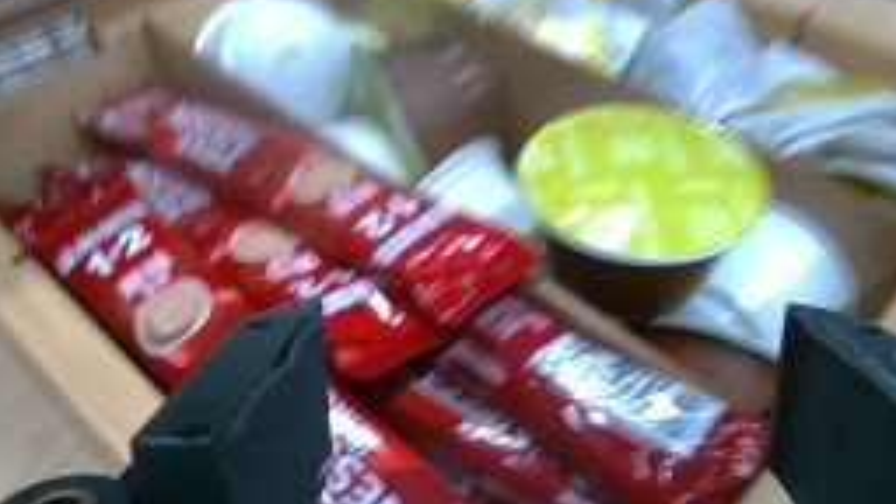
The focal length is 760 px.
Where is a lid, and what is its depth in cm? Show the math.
Location: (642, 180)
Opposite edges: (523, 183), (768, 183)
Size in the image = 768 − 523 = 245 px
Real size ≈ 5.2 cm
Depth = focal length × real size / size in the image = 760 × 5.2 / 245 = 16.1 cm
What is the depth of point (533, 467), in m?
0.14
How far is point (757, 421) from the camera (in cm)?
13.2
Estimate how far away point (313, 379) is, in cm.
9.2
